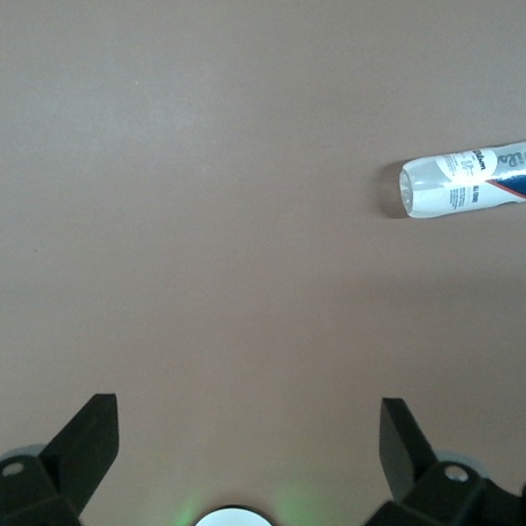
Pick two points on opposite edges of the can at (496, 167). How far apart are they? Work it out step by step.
True span ≈ 7.0 cm
Edge pixels: (493, 146), (502, 203)
Span in the image = √((502 − 493)² + (203 − 146)²) = 58 px
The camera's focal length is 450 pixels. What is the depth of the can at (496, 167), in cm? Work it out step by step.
Distance from the camera = focal length × true span / span in the image = 450 × 7.0 / 58 = 54.3 cm
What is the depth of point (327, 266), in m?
0.620
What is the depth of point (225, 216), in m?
0.608
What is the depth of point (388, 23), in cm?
55.6
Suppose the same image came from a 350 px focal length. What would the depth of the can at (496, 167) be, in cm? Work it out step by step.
Distance from the camera = focal length × true span / span in the image = 350 × 7.0 / 58 = 42.2 cm
